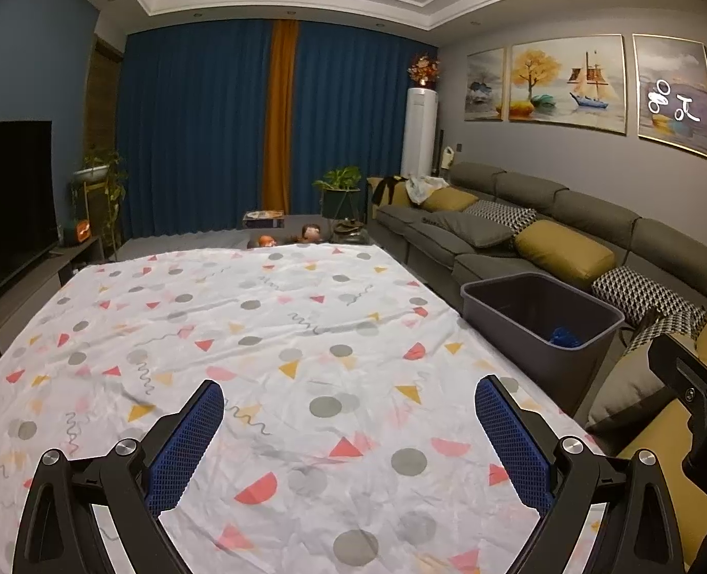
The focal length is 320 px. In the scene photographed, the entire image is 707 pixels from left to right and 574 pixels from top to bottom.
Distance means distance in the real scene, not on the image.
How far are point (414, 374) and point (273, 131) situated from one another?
3198 mm

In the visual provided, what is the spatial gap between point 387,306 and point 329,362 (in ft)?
0.56

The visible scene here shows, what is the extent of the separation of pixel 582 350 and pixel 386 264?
1.448 feet

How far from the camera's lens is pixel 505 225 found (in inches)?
73.57

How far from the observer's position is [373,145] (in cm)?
328.4

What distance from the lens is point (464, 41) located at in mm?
2498

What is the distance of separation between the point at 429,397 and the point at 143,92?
363.6 centimetres

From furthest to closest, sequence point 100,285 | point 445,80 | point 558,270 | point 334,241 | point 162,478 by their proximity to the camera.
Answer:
point 445,80 > point 558,270 > point 334,241 > point 100,285 > point 162,478

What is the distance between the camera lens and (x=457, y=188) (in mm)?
2803

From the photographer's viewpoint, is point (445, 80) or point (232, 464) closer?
point (232, 464)

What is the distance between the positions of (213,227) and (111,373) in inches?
123.12

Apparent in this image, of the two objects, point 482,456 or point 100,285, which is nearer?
point 482,456

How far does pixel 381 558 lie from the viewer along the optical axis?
0.15m

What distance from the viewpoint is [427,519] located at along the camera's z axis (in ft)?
0.60

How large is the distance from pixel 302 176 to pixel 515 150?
215.2cm

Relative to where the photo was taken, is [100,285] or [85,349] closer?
[85,349]

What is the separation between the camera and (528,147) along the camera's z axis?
2113mm

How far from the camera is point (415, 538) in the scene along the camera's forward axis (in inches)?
6.59

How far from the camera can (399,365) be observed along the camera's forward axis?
359mm

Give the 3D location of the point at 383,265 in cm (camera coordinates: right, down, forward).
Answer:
(6.3, -4.5, 66.0)

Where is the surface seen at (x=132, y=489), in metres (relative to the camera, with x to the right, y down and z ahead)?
(-0.050, 0.045, 0.046)

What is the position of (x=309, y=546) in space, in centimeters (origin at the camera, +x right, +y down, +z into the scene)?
(-3.0, 17.9, 15.9)

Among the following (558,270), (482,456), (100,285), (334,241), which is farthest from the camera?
(558,270)
